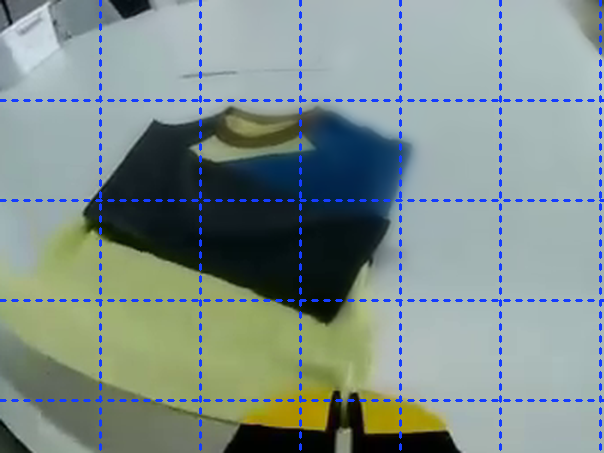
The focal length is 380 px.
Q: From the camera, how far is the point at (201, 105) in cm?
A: 51
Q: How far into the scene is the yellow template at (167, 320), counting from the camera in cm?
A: 27
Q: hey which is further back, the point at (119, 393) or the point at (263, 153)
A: point at (263, 153)
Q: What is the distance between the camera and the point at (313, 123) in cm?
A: 41
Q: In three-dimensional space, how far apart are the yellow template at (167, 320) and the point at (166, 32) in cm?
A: 88
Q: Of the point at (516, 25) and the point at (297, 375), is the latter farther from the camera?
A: No.
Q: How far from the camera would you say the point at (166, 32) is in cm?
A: 86
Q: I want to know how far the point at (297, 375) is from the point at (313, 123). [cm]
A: 28
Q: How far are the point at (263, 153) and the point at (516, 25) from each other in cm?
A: 58
